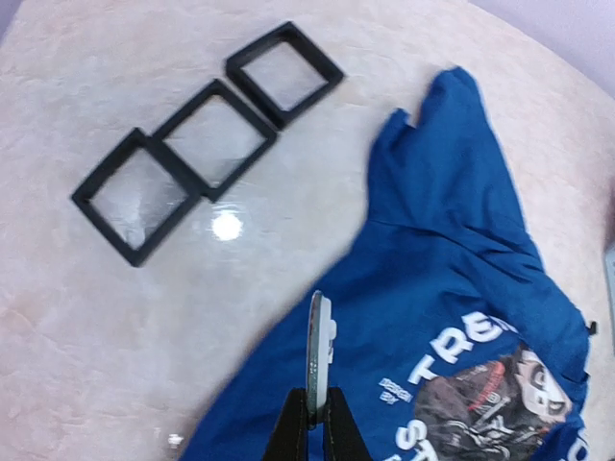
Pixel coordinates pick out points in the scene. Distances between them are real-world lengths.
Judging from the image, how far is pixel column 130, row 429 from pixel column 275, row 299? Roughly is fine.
About 16 cm
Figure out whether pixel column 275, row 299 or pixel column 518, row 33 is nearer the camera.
Pixel column 275, row 299
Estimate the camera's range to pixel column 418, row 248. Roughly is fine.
About 25 cm
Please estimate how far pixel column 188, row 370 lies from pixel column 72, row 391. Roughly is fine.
About 10 cm
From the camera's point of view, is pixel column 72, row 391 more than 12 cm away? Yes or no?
Yes
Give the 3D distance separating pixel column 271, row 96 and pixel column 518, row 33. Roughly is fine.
About 37 cm
